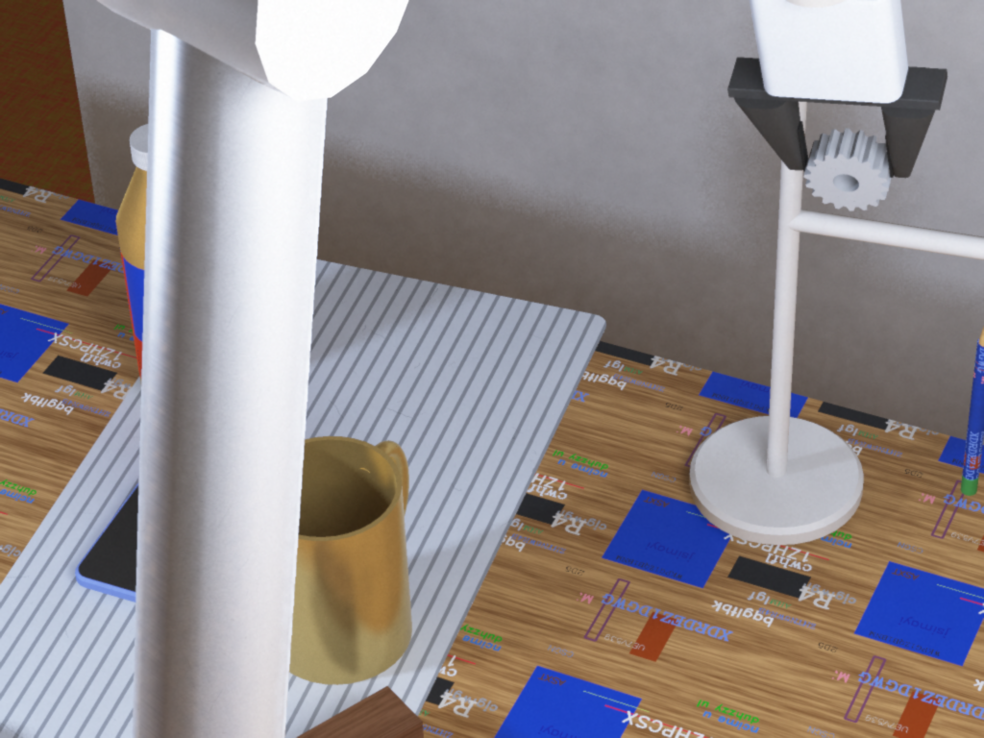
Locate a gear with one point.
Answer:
(848,169)

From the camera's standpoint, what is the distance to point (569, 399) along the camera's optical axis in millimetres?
1678

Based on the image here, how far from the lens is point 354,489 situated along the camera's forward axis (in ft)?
4.97

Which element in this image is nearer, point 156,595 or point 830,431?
point 156,595

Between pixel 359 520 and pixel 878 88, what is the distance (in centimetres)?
46.6

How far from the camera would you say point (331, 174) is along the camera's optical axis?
2.18m

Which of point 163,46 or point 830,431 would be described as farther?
point 830,431

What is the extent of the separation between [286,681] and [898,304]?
1.08 meters

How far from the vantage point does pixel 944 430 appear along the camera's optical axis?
2073mm

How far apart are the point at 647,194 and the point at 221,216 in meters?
1.20

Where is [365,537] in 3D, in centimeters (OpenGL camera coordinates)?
(-6.7, -8.9, -144.0)

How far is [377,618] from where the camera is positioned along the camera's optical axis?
1483mm

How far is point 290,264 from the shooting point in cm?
89.3

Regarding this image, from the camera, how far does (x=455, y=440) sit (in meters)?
1.65

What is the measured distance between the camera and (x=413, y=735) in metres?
1.45

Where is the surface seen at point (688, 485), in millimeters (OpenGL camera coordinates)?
(117, -69, -1617)

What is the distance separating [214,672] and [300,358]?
0.421 ft

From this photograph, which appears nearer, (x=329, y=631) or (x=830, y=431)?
(x=329, y=631)
